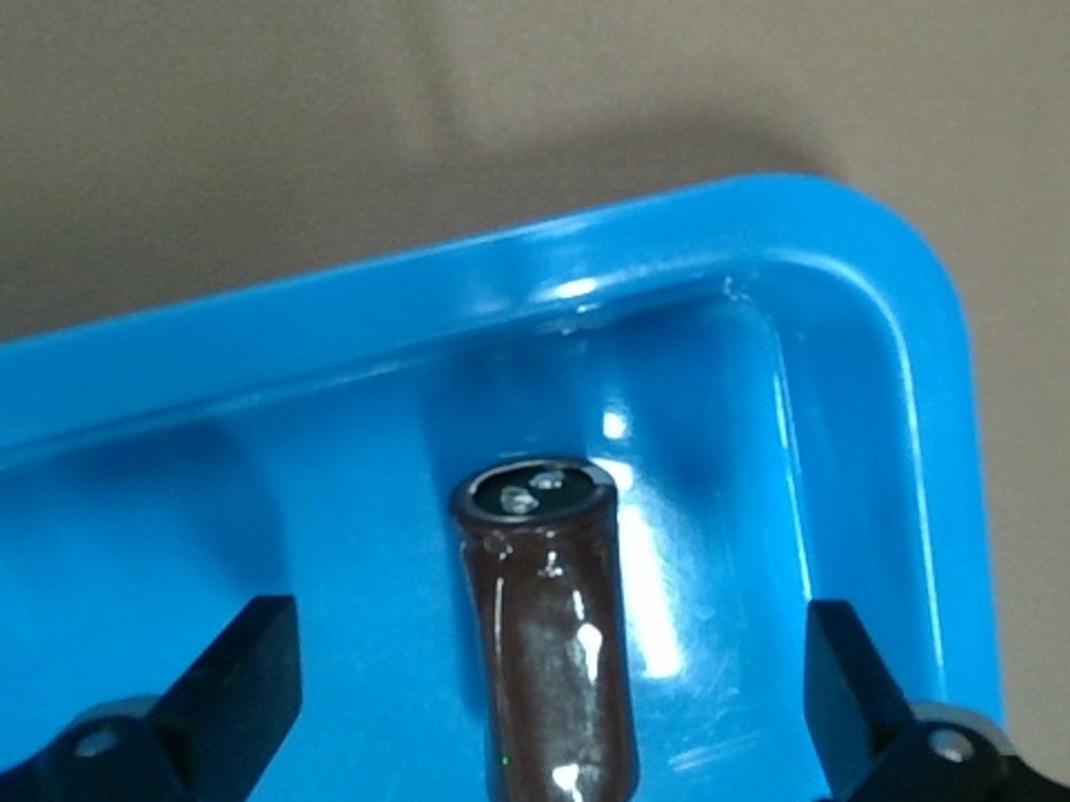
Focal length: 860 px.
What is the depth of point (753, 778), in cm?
19.0
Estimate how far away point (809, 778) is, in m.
0.193
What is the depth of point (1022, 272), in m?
0.178
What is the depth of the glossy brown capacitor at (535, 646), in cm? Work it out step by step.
Real size ~ 2.5 cm
Opposite edges: (481, 651), (625, 640)
Size in the image = sqrt((625 - 481)**2 + (651 - 640)**2) = 144 px
Distance from the camera = focal length * real size / size in the image = 860 * 2.5 / 144 = 14.9 cm
